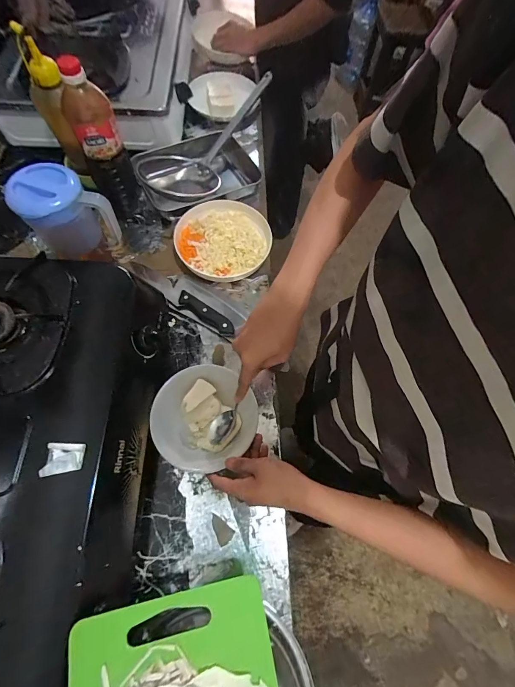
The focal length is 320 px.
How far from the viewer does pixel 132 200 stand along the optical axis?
0.663m

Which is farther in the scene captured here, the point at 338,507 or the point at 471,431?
the point at 338,507

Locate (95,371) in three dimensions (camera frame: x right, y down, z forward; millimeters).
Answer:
(-290, 49, 581)

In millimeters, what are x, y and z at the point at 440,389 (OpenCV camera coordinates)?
(158, 39, 276)

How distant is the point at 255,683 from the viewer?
1.082ft

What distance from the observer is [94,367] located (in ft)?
1.902

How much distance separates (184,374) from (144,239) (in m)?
0.342

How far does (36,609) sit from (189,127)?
3.389ft

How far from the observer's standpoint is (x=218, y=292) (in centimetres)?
63.3

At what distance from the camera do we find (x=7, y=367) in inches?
17.40

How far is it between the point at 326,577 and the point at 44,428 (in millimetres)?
1102

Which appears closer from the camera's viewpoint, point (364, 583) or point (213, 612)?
point (213, 612)

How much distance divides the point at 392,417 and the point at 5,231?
82.0cm

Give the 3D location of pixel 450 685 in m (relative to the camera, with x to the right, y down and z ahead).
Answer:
(0.620, 1.095, 1.048)

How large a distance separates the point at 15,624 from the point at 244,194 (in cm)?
81.8

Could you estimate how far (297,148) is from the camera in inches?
51.70

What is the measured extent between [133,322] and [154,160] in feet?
1.300

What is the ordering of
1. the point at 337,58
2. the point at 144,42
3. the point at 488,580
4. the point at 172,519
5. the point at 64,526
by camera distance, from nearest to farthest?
the point at 488,580 → the point at 172,519 → the point at 64,526 → the point at 144,42 → the point at 337,58

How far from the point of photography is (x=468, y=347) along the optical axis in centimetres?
24.6

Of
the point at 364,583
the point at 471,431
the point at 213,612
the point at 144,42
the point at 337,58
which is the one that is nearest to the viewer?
the point at 471,431

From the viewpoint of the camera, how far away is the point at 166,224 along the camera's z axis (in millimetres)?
700

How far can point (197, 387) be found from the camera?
508mm

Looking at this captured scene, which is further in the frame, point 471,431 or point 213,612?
point 213,612
